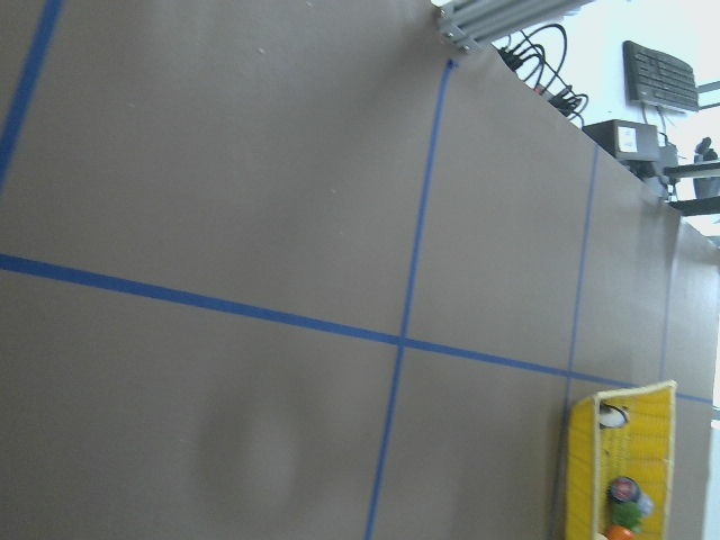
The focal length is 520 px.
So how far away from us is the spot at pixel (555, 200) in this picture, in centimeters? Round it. 75 cm
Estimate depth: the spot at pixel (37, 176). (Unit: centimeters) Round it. 36 cm
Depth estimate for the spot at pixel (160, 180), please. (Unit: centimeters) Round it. 41 cm
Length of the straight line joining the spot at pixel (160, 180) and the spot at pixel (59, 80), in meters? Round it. 0.09 m
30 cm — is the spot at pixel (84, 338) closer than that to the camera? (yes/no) no
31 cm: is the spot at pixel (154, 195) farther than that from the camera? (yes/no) yes
